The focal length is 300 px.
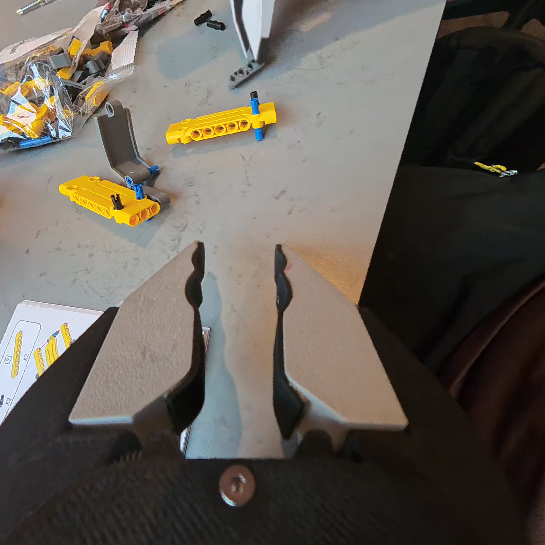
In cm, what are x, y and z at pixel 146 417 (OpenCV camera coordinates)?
(-2.7, 3.1, 6.1)

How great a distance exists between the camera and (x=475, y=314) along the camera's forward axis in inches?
8.76

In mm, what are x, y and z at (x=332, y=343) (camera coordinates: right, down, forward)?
(15, 19, 83)

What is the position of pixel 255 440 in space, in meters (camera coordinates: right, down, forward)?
(-0.009, 0.078, 0.139)

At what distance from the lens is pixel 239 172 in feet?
0.64

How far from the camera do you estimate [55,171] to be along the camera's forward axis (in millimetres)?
212

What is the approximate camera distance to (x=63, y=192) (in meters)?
0.18

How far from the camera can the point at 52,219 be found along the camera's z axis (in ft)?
0.64

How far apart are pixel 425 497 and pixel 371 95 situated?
21.9 cm

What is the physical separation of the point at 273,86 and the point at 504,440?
0.25 m

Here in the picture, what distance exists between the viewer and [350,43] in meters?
0.23

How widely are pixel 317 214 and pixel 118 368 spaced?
13.8 centimetres

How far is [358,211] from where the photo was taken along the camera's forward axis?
0.582 ft

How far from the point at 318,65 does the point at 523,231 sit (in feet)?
0.61

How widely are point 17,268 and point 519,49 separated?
2.407ft

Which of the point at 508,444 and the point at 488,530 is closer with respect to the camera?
the point at 488,530

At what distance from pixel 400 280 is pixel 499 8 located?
1159 millimetres

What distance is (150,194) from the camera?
18.0 centimetres

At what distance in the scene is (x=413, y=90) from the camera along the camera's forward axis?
20.4cm
